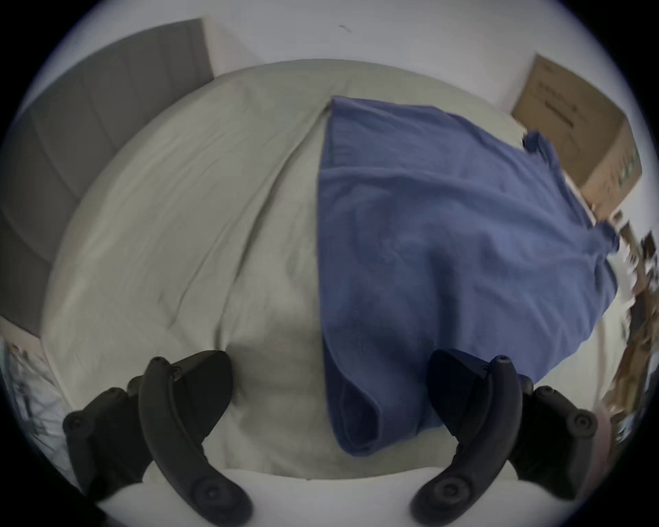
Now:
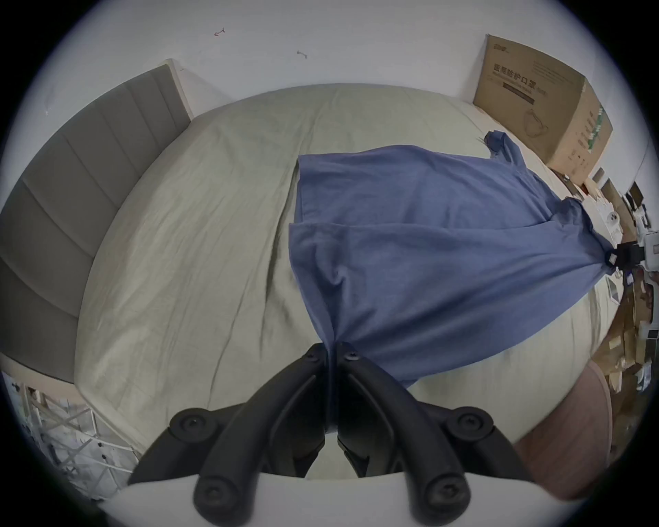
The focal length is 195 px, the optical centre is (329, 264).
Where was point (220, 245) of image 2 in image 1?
[203, 180]
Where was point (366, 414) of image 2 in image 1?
on the gripper
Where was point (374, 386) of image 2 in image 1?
on the gripper
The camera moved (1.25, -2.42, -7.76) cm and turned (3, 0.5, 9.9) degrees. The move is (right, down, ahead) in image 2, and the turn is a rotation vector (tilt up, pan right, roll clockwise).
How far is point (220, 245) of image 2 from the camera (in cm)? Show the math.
Same point in image 1: (203, 180)
Lens distortion: too large to triangulate
Depth: about 22.1 cm
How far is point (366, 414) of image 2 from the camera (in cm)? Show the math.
Same point in image 1: it moves with the camera, so can't triangulate
Depth: about 6.2 cm
